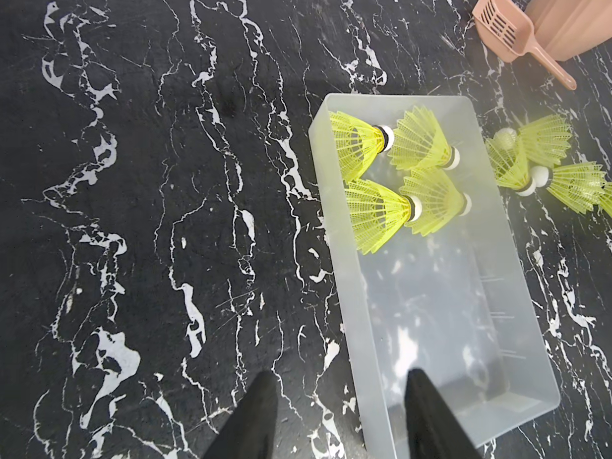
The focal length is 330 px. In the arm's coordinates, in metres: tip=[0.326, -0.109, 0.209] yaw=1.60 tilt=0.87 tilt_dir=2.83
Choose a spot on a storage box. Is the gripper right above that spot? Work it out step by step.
Storage box: at (435, 310)
Going straight down, the gripper lands at: (253, 347)
Offset right in the picture ≈ 0.176 m
Offset up in the picture ≈ 0.029 m
Picture right, in the arm's axes = (cos(yaw), sin(yaw)) = (cos(1.60), sin(1.60)) = (-0.029, 1.000)
Picture up, in the arm's axes = (-sin(yaw), cos(yaw)) = (-1.000, -0.029)
Move = offset right * picture right + offset up * picture up = 0.176 * (-0.029, 1.000) + 0.029 * (-1.000, -0.029) = (-0.034, 0.175) m
Target = tip + move = (0.326, -0.109) + (-0.034, 0.175) = (0.292, 0.066) m
Distance to move = sqrt((-0.034)^2 + 0.175^2) = 0.178 m
Lined up (within 0.02 m)? 0.178 >= 0.02, so no
